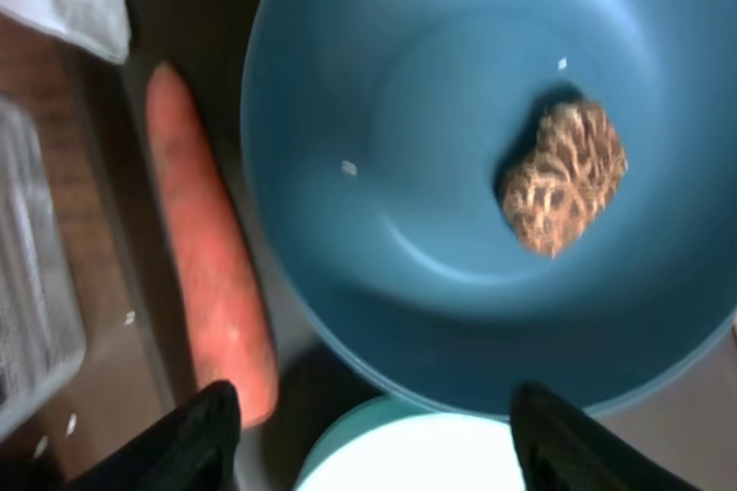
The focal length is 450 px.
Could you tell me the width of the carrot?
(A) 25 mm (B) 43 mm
(A)
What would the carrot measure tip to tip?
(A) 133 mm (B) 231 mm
(A)
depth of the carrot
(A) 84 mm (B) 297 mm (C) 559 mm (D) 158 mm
(D)
